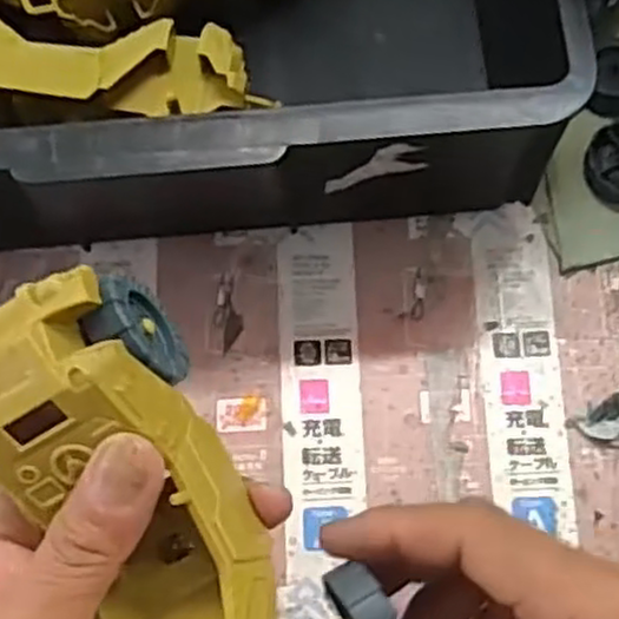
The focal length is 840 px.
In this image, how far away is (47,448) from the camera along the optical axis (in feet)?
0.79

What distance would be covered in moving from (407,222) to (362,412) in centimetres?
10.0

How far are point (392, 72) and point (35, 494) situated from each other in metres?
0.30

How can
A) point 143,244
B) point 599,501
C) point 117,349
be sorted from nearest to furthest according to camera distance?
1. point 117,349
2. point 599,501
3. point 143,244

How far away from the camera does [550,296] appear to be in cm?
40.8

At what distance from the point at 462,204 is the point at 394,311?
6.1 centimetres

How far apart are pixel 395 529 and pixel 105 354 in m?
0.10

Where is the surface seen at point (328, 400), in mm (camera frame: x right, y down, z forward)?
(9, 44, 394)

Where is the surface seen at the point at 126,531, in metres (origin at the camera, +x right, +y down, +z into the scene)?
(-0.050, 0.062, 0.230)

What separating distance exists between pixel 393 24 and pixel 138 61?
144 millimetres

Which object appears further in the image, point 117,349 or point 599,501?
point 599,501

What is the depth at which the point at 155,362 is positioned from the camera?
25.7 cm

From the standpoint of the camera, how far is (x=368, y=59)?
1.515ft

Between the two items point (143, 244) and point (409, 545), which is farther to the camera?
point (143, 244)

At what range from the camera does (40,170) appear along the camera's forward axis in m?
0.33

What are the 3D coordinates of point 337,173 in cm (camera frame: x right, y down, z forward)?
(1.3, -5.7, 38.4)

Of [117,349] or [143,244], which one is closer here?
[117,349]

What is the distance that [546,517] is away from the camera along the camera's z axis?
0.37m

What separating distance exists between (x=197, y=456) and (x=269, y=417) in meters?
0.14

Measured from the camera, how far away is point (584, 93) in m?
0.33

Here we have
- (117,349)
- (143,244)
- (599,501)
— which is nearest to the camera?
(117,349)

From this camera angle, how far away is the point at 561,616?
215mm

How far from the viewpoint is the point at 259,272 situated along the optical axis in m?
0.42
